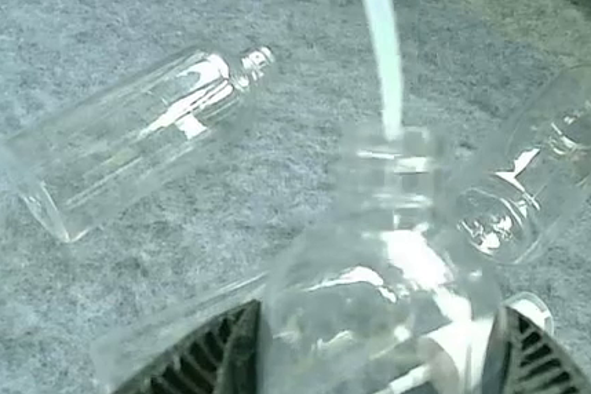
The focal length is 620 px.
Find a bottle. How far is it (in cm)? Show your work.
Pixel: (102, 153)
Endpoints: (24, 198), (265, 73)
Span in the image = sqrt((265 - 24)**2 + (198 - 73)**2) = 271 px
Physical span ~ 11.7 cm
Distance from the camera = focal length * physical span / span in the image = 620 * 11.7 / 271 = 26.8 cm
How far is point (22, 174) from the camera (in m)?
0.24
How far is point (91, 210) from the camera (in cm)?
23.4
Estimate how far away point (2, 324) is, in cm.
20.2
